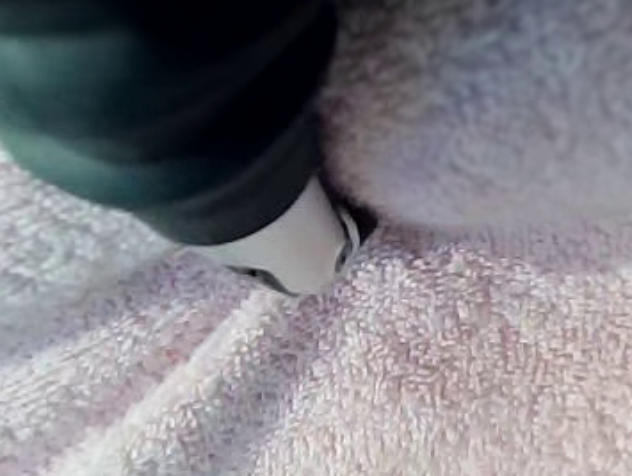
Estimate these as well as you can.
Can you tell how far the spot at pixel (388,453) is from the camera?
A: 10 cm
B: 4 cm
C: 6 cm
A
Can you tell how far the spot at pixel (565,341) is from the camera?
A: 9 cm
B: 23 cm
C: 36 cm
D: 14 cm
A
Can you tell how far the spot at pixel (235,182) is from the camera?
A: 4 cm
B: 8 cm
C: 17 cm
B
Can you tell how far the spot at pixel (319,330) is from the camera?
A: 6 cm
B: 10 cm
B
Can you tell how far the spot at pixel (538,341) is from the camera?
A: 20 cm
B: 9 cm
B
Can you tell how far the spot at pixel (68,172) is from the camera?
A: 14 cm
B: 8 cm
B
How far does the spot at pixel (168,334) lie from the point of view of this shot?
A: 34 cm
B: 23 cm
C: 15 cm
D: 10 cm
D
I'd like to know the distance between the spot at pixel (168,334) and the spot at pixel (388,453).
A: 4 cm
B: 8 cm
A
